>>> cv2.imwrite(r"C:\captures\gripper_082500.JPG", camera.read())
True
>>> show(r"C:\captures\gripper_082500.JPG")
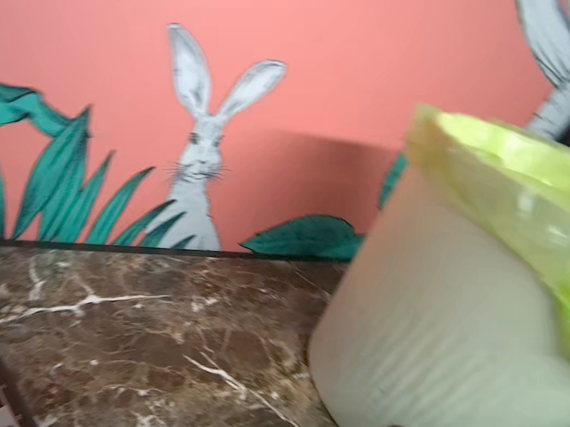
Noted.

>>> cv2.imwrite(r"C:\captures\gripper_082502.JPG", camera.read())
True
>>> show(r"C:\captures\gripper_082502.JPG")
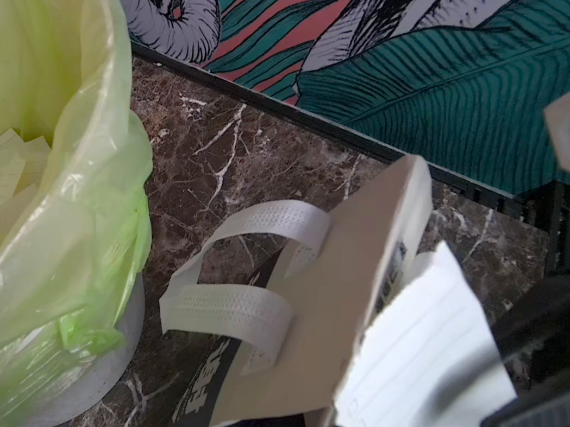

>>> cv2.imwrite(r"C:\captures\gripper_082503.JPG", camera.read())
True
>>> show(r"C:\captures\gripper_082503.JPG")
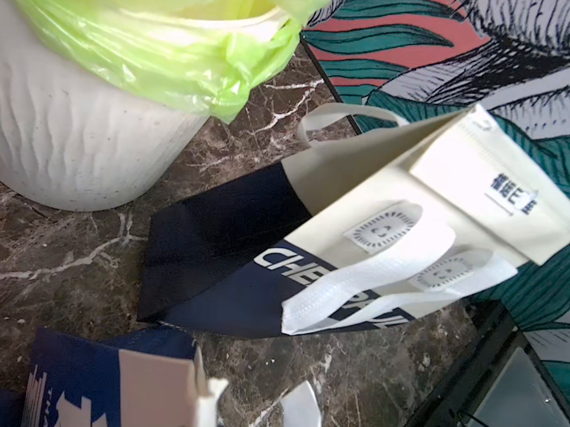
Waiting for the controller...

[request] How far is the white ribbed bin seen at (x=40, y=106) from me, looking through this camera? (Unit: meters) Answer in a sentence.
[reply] The white ribbed bin seen at (x=40, y=106) lies at roughly 0.180 m from the camera.
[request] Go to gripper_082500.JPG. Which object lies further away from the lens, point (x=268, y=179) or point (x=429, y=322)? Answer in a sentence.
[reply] Given point (x=268, y=179) and point (x=429, y=322), the farther one from the lens is point (x=268, y=179).
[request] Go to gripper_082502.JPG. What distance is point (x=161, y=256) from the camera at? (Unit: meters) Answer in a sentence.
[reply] The range from the camera to point (x=161, y=256) is 0.409 m.
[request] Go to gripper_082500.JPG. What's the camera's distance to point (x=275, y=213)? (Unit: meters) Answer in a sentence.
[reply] The distance between the lens and point (x=275, y=213) is 0.646 m.
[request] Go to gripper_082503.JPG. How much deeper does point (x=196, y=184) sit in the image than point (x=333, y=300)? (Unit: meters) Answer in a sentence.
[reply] Point (x=196, y=184) is farther from the camera than point (x=333, y=300) by 0.195 m.
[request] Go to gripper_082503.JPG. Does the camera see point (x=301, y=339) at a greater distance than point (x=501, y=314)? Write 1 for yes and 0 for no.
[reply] 0
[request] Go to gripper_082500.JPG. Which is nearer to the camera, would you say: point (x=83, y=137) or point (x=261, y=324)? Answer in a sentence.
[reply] Of point (x=83, y=137) and point (x=261, y=324), the lower depth value goes to point (x=83, y=137).
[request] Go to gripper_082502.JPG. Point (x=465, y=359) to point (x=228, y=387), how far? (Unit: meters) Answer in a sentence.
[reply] The vector from point (x=465, y=359) to point (x=228, y=387) has a length of 0.101 m.
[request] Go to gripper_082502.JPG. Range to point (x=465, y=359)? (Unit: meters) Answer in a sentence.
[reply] The scene depth at point (x=465, y=359) is 0.153 m.
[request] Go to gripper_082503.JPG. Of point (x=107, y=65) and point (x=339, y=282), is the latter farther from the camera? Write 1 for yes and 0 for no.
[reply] 1
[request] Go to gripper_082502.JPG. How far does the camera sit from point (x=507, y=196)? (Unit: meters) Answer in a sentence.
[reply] The distance between the camera and point (x=507, y=196) comes out to 0.626 m.
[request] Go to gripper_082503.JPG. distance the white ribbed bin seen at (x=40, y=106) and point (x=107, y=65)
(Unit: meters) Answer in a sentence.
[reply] In the real scene, the white ribbed bin seen at (x=40, y=106) and point (x=107, y=65) are separated by 0.073 m, point to point.
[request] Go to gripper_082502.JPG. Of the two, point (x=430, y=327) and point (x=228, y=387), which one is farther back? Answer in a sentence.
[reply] Between point (x=430, y=327) and point (x=228, y=387), the greater distance from the camera belongs to point (x=228, y=387).
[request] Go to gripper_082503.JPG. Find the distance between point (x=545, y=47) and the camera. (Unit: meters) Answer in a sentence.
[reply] Point (x=545, y=47) lies at roughly 0.517 m from the camera.
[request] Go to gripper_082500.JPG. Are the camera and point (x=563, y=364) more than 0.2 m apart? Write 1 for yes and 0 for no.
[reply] 1
